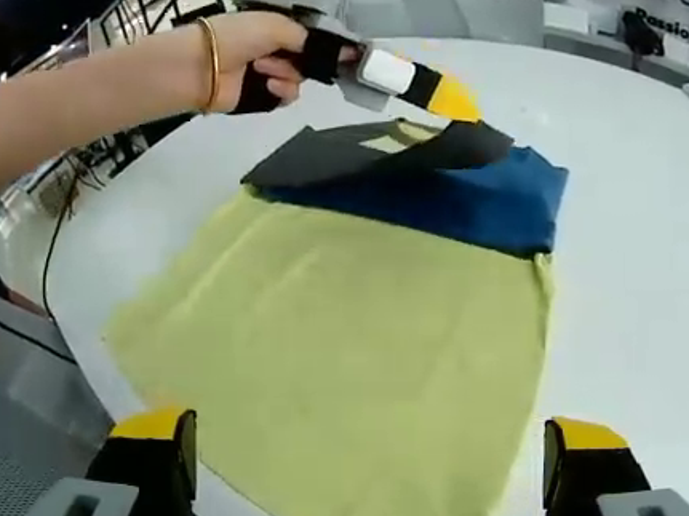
point (585, 369) distance to camera: 17 cm
farther object (point (635, 382) | point (120, 333)): point (120, 333)
foreground pick, the garment at pixel (362, 345) vs point (547, 8): the garment at pixel (362, 345)
point (226, 411) distance from viewpoint: 20 cm
estimated depth of point (341, 96): 57 cm
depth reading for point (131, 119): 15 cm
